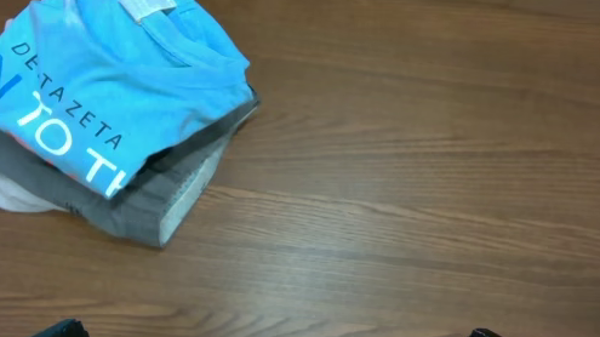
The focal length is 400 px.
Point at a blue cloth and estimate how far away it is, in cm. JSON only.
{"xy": [102, 85], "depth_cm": 35.8}
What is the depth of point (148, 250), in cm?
49.9
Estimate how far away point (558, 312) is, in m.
0.53
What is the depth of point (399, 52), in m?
0.62
